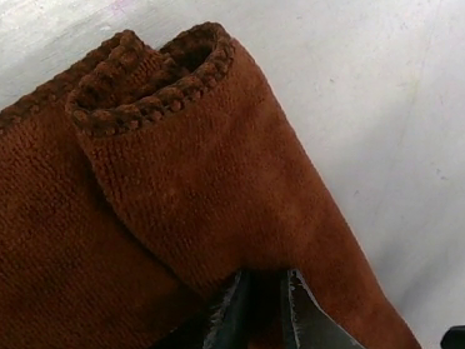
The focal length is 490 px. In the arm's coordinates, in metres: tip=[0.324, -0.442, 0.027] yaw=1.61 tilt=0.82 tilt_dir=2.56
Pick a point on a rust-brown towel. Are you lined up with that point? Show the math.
Rust-brown towel: pixel (66, 237)
Spot straight below the gripper: (266, 274)
Offset right in the image ≈ -0.054 m
Offset up in the image ≈ 0.020 m
Image right, in the arm's axes = (cos(yaw), sin(yaw)) = (cos(1.61), sin(1.61)) = (-0.039, 0.999)
Image up, in the arm's axes = (-sin(yaw), cos(yaw)) = (-0.999, -0.039)
Move = offset right × image right + offset up × image up = -0.054 × (-0.039, 0.999) + 0.020 × (-0.999, -0.039) = (-0.018, -0.055) m
Goal = tip + move = (0.324, -0.442) + (-0.018, -0.055) = (0.306, -0.497) m
Length of the move = √((-0.018)² + (-0.055)²) = 0.058 m
Lined up (within 0.02 m)? 0.058 ≥ 0.02, so no
